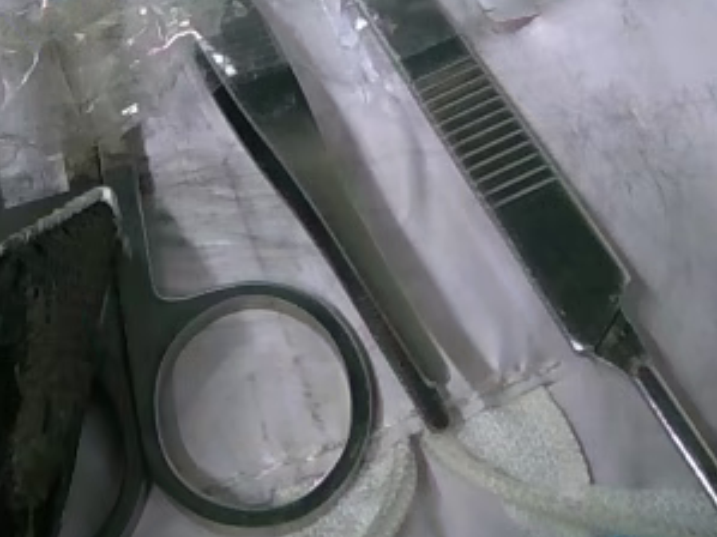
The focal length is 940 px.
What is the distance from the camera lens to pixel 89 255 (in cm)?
9.9

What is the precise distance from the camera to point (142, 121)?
0.12 metres

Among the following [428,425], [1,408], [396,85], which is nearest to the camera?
[1,408]

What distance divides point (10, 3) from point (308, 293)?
2.47 inches

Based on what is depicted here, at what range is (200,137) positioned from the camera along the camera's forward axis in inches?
4.54

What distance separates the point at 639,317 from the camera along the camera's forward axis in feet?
0.33

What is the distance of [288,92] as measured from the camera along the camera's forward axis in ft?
0.38

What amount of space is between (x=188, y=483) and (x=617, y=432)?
0.04 meters

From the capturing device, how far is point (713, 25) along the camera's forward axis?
118mm

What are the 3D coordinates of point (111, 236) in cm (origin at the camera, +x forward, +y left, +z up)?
(9.9, 2.6, 0.3)

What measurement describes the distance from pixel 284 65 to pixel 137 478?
0.176 ft

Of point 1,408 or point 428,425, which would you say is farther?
point 428,425

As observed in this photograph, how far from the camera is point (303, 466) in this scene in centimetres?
9.4

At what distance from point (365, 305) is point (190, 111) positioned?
0.118 feet

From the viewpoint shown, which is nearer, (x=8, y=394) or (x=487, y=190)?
(x=8, y=394)

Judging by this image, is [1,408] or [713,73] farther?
[713,73]

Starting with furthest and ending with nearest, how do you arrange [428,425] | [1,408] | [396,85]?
[396,85], [428,425], [1,408]

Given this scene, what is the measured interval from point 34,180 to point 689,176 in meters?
0.07

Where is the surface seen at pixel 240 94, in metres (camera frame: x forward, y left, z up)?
(0.115, 0.014, 0.021)

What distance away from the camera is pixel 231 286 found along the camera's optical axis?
10.2 centimetres

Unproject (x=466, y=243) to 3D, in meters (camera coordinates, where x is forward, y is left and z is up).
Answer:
(0.105, -0.012, 0.003)

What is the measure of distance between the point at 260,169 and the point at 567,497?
0.166ft

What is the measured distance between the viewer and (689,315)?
0.10m
